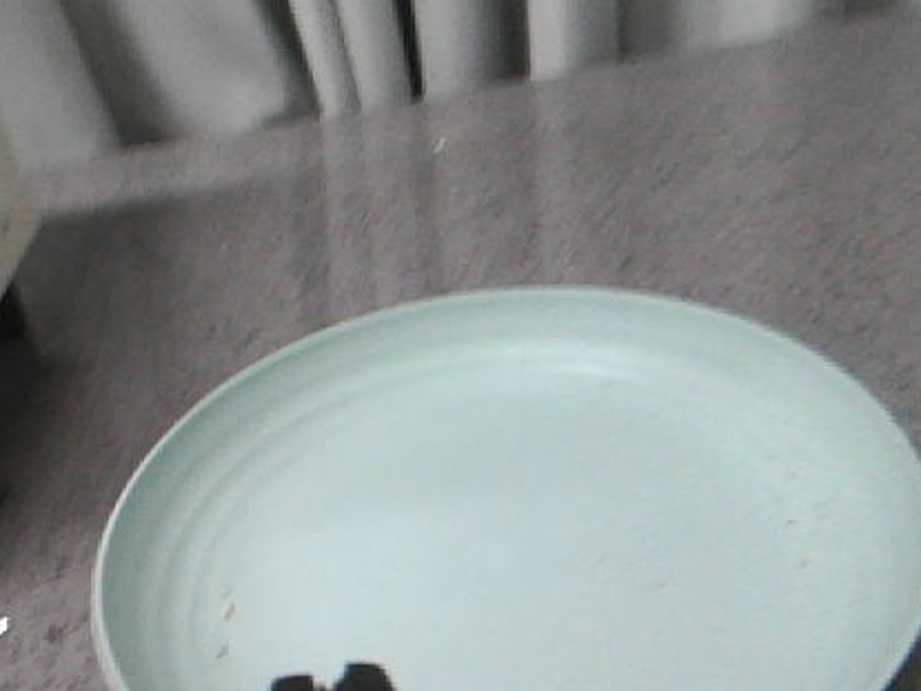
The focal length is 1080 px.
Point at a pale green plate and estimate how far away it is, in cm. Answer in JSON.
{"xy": [624, 536], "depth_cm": 29.2}
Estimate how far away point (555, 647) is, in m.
0.27
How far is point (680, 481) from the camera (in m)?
0.30
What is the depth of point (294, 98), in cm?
61.4
